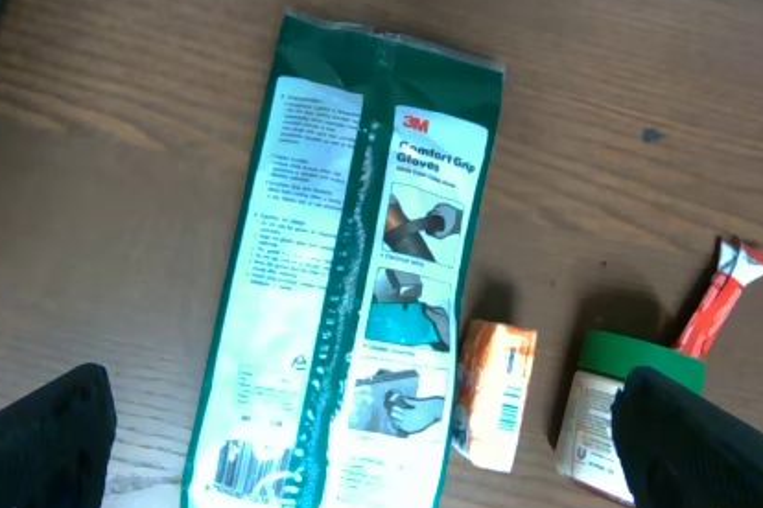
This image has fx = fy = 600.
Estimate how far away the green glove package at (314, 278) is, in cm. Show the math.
Actual size: about 12.9 cm
Opposite edges: (230, 264), (459, 304)
Apparent size = sqrt((459 - 230)^2 + (304 - 264)^2) = 232 px
Depth = focal length * actual size / apparent size = 600 * 12.9 / 232 = 33.4 cm
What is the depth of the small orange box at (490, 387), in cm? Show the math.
Actual size: about 7.5 cm
Opposite edges: (476, 465), (503, 324)
Apparent size = sqrt((503 - 476)^2 + (465 - 324)^2) = 144 px
Depth = focal length * actual size / apparent size = 600 * 7.5 / 144 = 31.2 cm
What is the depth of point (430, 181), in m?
0.340
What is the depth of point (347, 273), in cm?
32.1
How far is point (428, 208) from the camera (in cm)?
33.7
